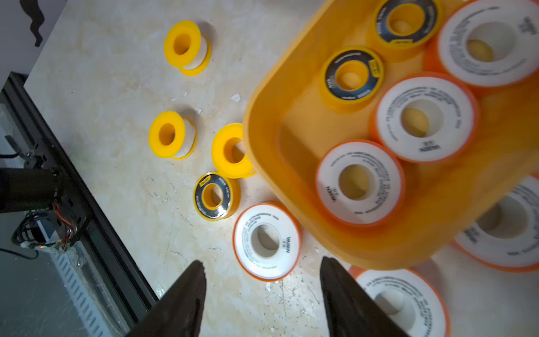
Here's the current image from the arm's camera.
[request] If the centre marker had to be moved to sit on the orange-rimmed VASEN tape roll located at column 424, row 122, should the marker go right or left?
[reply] right
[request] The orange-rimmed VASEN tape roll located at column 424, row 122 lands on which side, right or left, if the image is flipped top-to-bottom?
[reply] right
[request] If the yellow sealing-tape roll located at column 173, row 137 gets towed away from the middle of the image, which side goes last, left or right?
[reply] right
